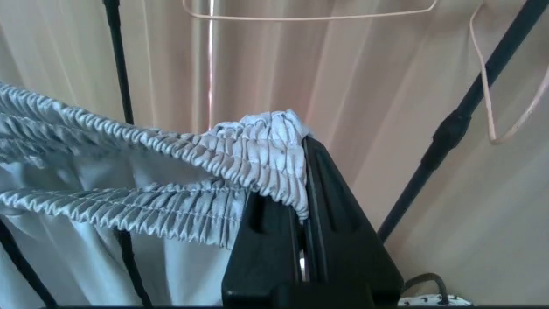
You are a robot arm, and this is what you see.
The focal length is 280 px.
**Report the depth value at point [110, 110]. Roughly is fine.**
Roughly 102 cm from the viewpoint.

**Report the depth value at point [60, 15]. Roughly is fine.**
Roughly 84 cm from the viewpoint.

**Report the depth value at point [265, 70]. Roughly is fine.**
Roughly 71 cm from the viewpoint.

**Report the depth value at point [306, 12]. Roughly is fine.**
Roughly 59 cm from the viewpoint.

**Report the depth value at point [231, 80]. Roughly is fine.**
Roughly 75 cm from the viewpoint.

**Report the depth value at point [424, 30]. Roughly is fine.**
Roughly 54 cm from the viewpoint.

